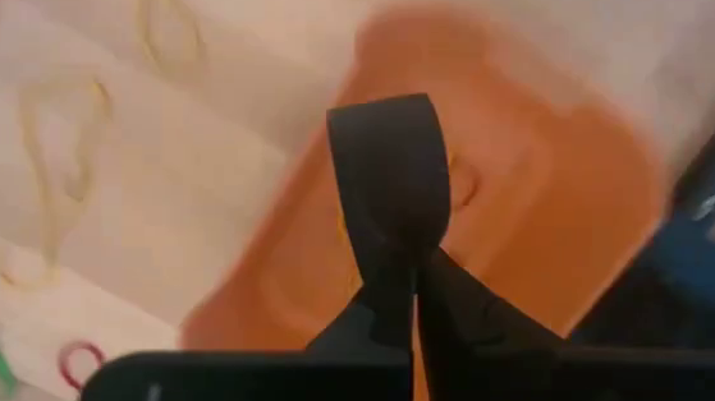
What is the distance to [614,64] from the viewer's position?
21.9cm

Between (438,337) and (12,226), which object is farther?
(12,226)

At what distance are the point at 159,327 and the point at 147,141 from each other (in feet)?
0.412

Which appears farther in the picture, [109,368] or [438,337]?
[438,337]

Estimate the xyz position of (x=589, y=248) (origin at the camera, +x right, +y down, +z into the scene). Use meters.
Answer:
(0.107, 0.022, 0.189)

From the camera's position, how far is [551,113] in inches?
8.54

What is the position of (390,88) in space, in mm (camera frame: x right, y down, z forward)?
(18, -62, 228)

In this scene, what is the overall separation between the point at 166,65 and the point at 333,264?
0.150m

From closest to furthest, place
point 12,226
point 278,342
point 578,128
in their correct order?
point 578,128
point 278,342
point 12,226

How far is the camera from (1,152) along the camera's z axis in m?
0.255

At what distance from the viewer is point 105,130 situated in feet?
0.811

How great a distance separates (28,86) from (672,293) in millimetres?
370

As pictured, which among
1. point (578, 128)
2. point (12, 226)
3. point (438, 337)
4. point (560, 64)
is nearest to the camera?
point (438, 337)

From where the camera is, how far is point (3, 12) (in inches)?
9.12

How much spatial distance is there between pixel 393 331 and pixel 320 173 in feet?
0.616

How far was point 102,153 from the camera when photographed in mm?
251

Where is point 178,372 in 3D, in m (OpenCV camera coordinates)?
(-0.015, 0.015, 0.036)

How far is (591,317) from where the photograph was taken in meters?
0.231

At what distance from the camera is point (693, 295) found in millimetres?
204

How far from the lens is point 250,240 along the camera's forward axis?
0.858 feet

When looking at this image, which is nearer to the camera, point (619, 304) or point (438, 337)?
point (438, 337)

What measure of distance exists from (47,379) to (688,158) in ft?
1.442
